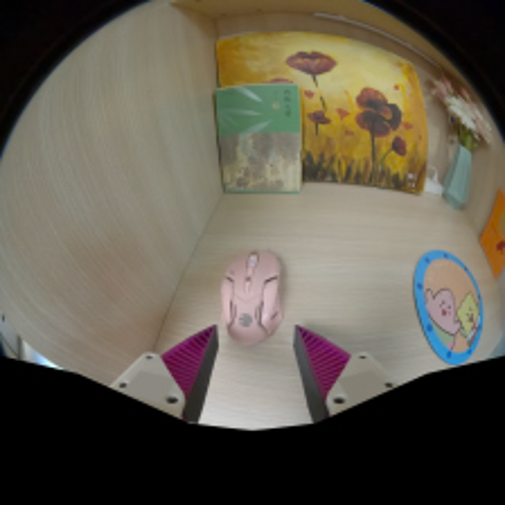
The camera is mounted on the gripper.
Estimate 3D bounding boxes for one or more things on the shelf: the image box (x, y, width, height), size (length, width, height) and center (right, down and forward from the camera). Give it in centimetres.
pink computer mouse: [221, 252, 61, 93], [10.7, 6.4, 3.8], [0.0, 5.0, 21.9] cm

